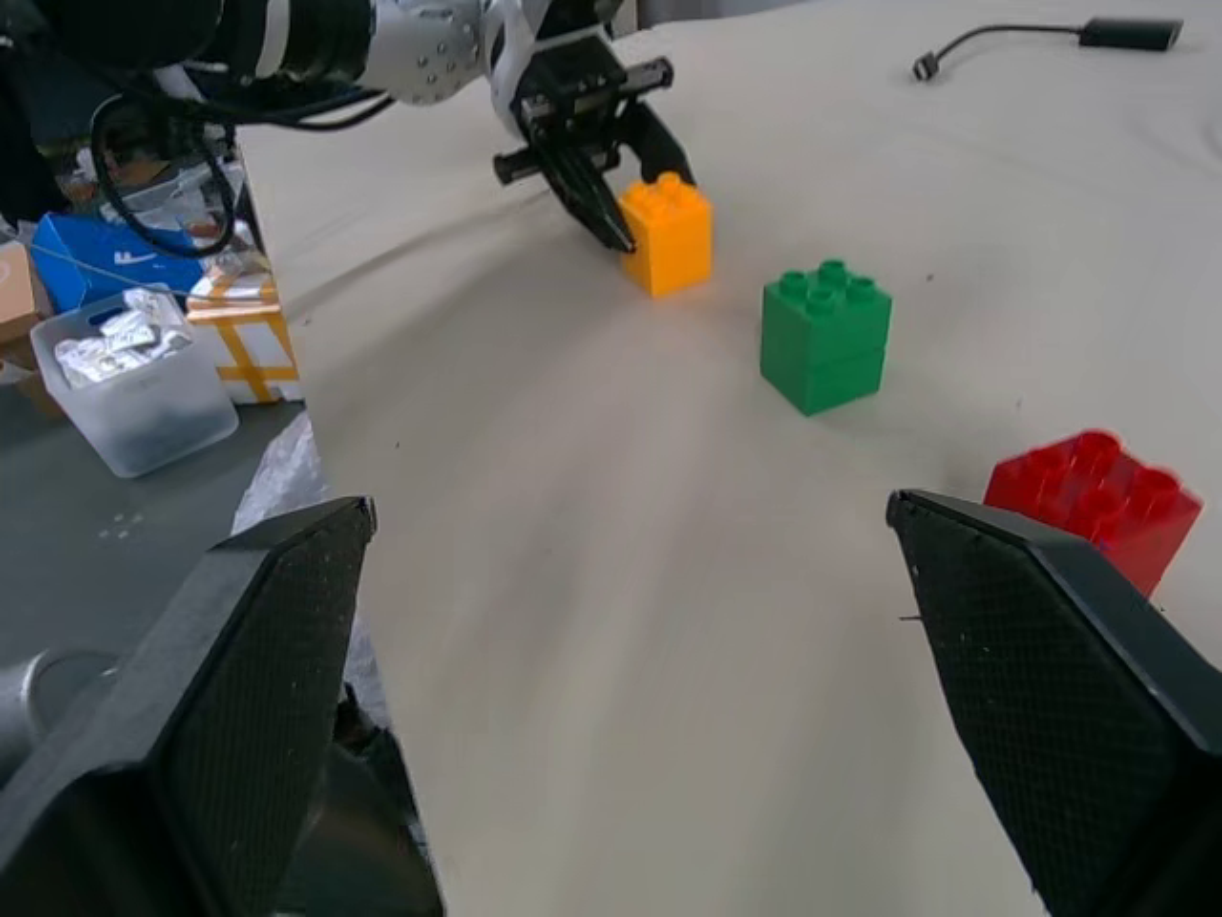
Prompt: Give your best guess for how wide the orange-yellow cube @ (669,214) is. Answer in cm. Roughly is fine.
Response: About 3 cm

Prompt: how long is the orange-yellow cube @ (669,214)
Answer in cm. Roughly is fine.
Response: About 5 cm

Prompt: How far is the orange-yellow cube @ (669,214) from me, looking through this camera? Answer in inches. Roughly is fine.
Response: About 12 in

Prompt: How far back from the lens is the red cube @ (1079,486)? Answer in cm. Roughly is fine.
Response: About 17 cm

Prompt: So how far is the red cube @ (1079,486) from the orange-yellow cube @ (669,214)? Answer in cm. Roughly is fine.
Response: About 19 cm

